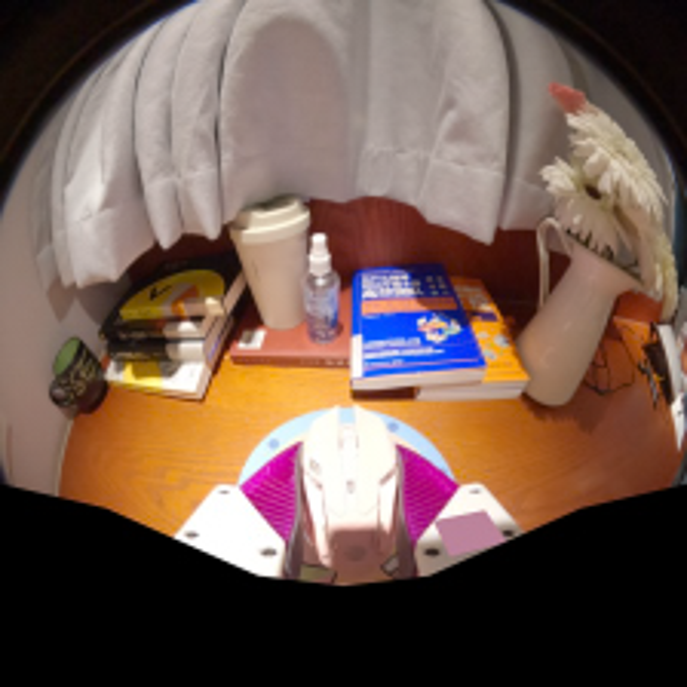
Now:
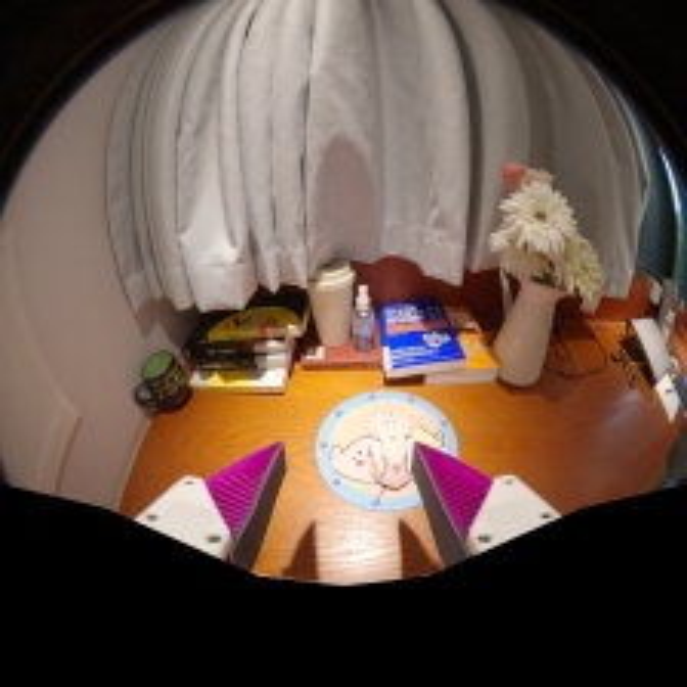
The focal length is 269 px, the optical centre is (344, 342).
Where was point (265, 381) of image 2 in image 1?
[178, 381]
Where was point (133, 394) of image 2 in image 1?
[49, 390]
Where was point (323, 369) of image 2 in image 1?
[262, 365]
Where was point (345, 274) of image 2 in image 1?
[289, 215]
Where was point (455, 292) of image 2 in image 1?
[466, 259]
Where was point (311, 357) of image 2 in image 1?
[244, 345]
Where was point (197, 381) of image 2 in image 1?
[111, 375]
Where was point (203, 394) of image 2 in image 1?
[117, 392]
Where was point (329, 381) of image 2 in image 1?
[268, 386]
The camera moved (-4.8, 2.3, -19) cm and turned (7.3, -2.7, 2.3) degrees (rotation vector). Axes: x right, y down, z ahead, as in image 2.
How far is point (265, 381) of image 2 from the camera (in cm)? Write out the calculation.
Same point in image 1: (178, 381)
Lens distortion: too large to triangulate
Estimated depth: about 47.8 cm
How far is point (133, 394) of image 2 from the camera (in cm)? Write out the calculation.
Same point in image 1: (49, 390)
Lens distortion: too large to triangulate
Estimated depth: about 39.6 cm
